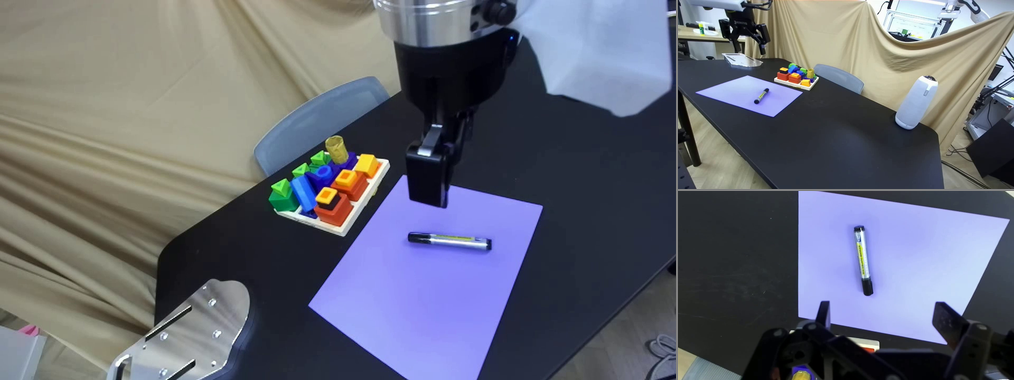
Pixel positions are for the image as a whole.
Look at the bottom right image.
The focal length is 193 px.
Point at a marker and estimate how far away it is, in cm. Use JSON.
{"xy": [863, 260], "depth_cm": 33.2}
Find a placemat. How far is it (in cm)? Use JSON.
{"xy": [914, 256], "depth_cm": 33.4}
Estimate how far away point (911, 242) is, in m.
0.324
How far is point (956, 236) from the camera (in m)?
0.311
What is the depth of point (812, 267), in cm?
37.1
